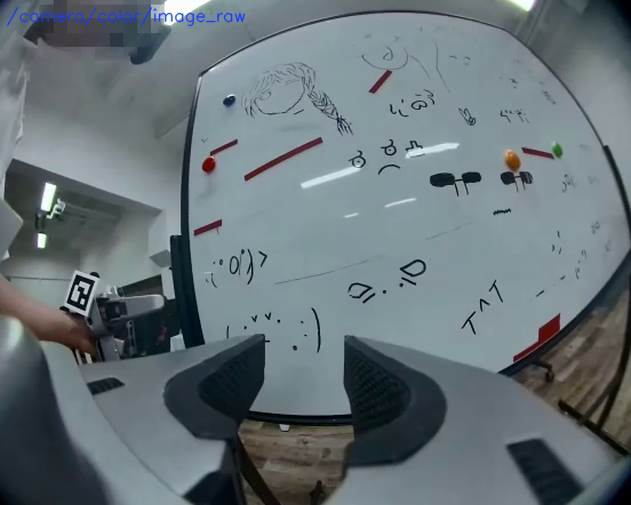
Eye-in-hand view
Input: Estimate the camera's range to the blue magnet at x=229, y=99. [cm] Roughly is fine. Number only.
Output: 28
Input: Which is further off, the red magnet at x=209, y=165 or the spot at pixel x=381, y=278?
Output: red magnet at x=209, y=165
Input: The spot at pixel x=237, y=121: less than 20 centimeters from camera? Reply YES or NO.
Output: NO.
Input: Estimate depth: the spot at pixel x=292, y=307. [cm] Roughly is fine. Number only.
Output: 21
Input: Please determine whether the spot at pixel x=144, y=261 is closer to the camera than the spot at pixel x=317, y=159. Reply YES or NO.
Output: NO.
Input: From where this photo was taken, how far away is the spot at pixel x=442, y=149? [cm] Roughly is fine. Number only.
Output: 19
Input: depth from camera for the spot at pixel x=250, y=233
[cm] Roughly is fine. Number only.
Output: 23
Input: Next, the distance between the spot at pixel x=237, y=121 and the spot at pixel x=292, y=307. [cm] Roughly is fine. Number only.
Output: 34
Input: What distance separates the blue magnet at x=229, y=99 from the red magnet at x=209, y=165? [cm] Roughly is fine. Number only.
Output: 17
